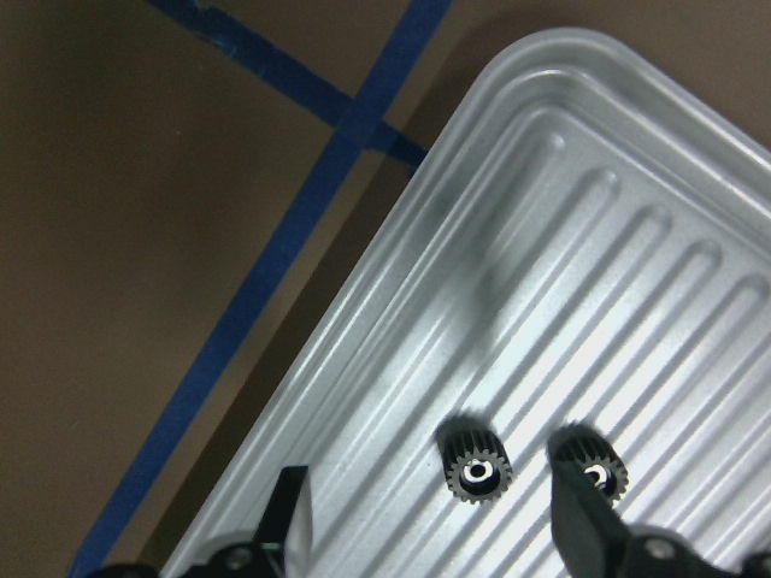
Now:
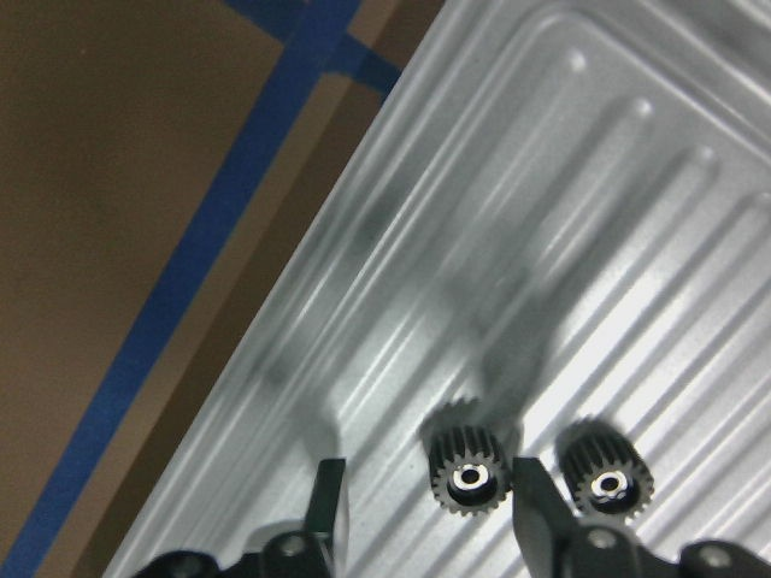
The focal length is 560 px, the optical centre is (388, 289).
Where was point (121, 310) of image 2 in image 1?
[194, 333]
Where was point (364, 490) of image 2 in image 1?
[388, 485]
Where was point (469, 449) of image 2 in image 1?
[477, 447]
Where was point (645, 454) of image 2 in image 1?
[621, 453]
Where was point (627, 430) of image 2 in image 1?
[605, 433]
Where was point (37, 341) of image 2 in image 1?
[124, 359]
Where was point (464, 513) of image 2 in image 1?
[472, 502]
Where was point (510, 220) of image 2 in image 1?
[508, 263]
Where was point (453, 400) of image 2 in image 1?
[463, 408]
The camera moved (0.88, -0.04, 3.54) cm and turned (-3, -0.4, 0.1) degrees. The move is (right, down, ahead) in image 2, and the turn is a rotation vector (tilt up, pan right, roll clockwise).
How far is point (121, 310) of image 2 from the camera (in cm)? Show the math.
Match in image 1: (194, 333)
Lens distortion: small
Corrected for the turn = (194, 333) rotated by (3, 0.4, -0.1) degrees = (199, 304)
Shift in x = 199 - 121 = 78 px
Pixels from centre = 199 - 388 = -189 px
Depth = (focal length * move right - pixels from centre * move ahead) / shift = (560 * 0.88 - (-189) * 3.54) / 78 = (492.8 - (-669.06)) / 78 = 1161.86 / 78 = 14.9 cm
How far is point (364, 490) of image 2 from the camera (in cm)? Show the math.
Match in image 1: (388, 485)
Lens distortion: small
Corrected for the turn = (388, 485) rotated by (3, 0.4, -0.1) degrees = (392, 453)
Shift in y = 453 - 490 = -37 px
Pixels from centre = 453 - 289 = 164 px
Depth = (focal length * move down - pixels from centre * move ahead) / shift = (560 * (-0.04) - 164 * 3.54) / (-37) = (-22.4 - 580.56) / (-37) = -602.96 / (-37) = 16.3 cm
